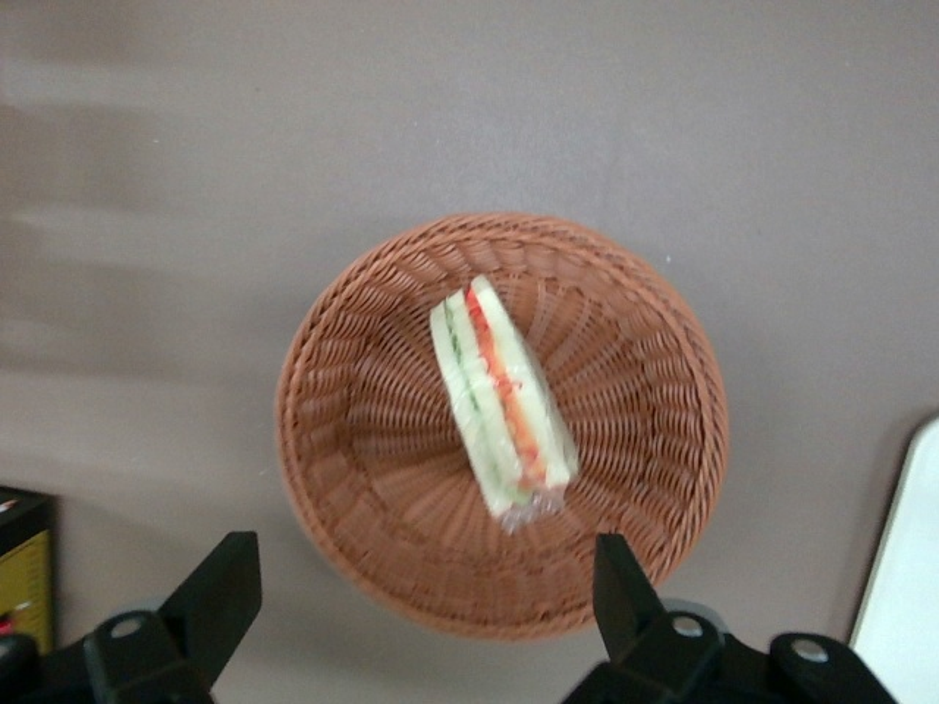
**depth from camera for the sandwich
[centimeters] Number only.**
31.4

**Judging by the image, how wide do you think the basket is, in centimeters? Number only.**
28.8

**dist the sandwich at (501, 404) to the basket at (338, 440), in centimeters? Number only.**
15.5

